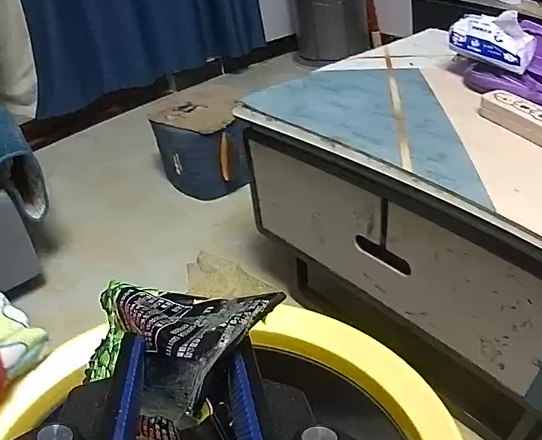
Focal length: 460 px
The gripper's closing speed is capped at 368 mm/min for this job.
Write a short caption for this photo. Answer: Gripper holding a wrapper over a yellow-rimmed container
distance from camera to the green-and-black snack wrapper at x=190, y=336 in centimetres? Answer: 10.9
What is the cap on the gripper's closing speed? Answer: 368 mm/min
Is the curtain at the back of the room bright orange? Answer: No, it's blue.
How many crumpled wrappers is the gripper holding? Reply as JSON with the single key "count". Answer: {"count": 1}
